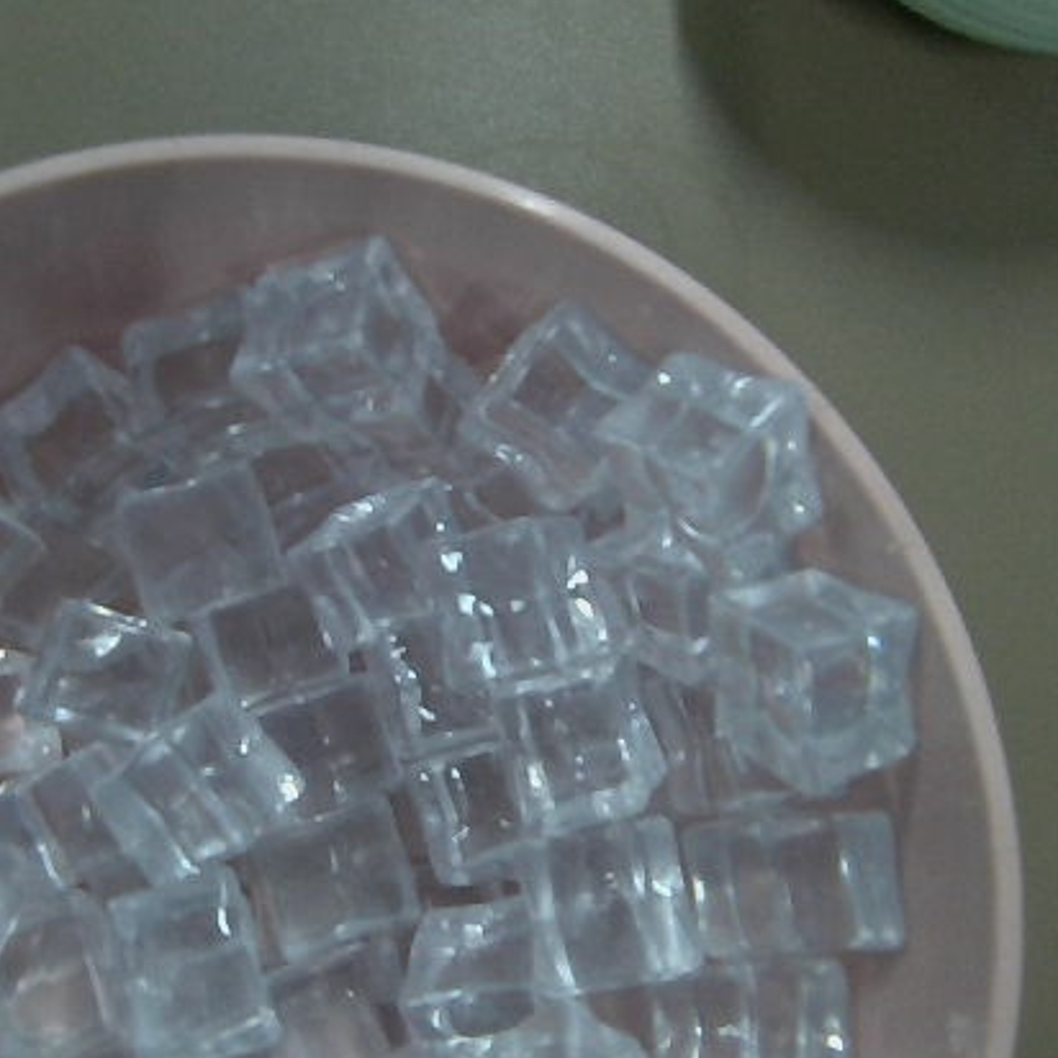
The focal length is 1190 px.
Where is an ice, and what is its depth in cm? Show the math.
Position in the image: (799, 882)
Edge pixels: (694, 890), (896, 877)
Size in the image = √((896 - 694)² + (890 - 877)²) = 202 px
Actual size ≈ 3.0 cm
Distance from the camera = focal length × actual size / size in the image = 1190 × 3.0 / 202 = 17.7 cm
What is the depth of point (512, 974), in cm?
19.3
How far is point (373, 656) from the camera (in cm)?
19.4
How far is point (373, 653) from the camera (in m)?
0.194
